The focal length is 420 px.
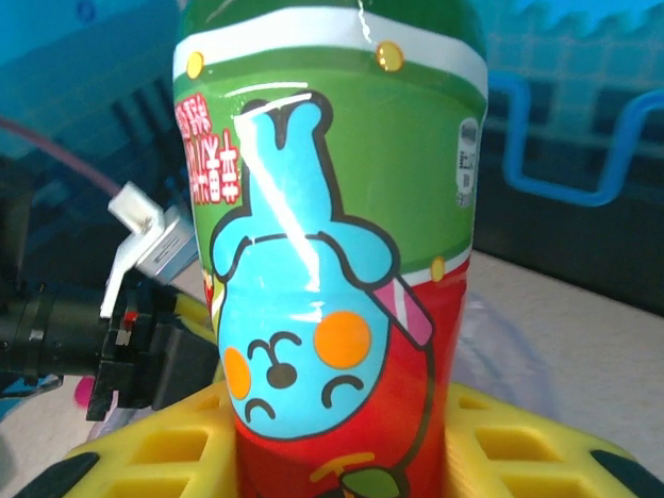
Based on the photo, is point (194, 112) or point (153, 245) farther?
point (153, 245)

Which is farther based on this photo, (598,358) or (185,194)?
(185,194)

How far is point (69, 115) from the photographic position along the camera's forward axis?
2.080ft

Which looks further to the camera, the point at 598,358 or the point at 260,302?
the point at 598,358

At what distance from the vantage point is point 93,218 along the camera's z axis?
707 mm

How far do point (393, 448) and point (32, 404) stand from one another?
77.6 centimetres

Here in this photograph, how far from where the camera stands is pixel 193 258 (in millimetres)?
268

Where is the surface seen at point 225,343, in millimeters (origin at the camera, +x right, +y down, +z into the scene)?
(-18, 16, 71)

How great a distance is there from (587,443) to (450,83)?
0.060 m

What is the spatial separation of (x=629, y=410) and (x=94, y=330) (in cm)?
55.0

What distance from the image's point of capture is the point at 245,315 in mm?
67

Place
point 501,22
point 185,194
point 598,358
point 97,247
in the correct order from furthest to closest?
point 185,194, point 97,247, point 598,358, point 501,22

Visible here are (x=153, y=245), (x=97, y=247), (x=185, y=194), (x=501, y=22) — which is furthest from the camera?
(x=185, y=194)

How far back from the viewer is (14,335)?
0.773ft

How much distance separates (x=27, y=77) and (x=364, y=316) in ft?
2.358

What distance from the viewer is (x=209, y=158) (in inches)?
2.63

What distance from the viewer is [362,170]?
0.060 meters

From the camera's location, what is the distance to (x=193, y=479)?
0.056 meters

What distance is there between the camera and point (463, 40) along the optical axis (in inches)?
2.56

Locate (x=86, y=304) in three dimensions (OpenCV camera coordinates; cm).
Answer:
(-15.3, 3.5, 25.8)

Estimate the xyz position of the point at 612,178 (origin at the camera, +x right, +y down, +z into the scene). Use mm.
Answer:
(326, -82, 478)

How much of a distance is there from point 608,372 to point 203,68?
596mm
